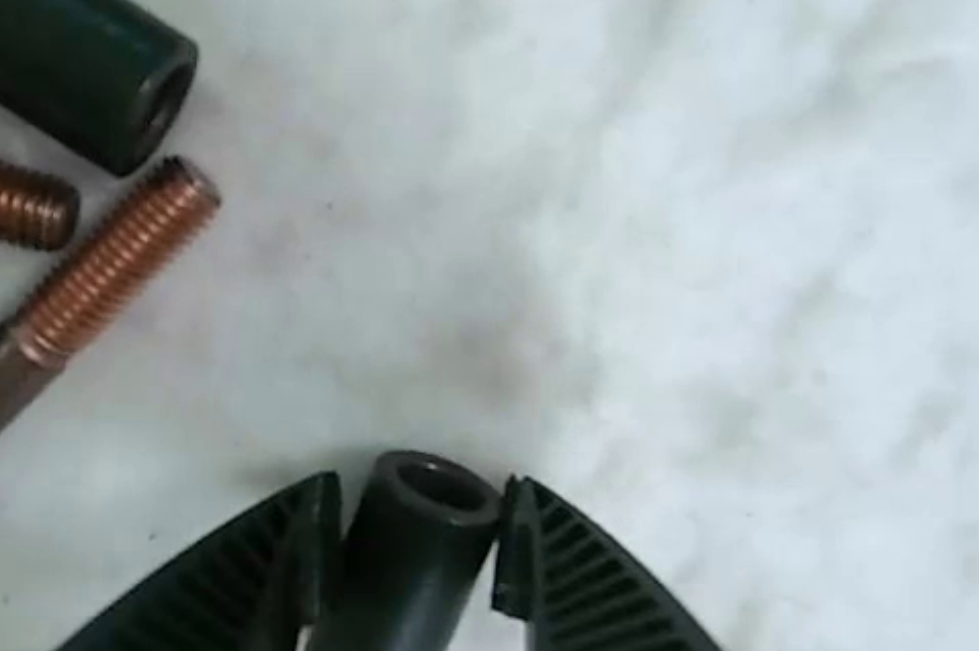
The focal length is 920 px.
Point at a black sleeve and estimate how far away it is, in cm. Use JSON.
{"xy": [396, 611], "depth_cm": 12.1}
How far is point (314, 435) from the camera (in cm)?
13.7
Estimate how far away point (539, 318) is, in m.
0.13
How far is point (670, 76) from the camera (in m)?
0.12
